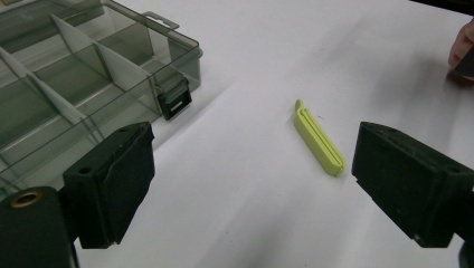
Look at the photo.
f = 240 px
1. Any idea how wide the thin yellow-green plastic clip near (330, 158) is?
0.015 meters
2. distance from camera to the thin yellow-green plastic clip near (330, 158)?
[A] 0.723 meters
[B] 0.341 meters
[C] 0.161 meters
[C]
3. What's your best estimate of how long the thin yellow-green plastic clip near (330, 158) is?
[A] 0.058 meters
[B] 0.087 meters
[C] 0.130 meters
[A]
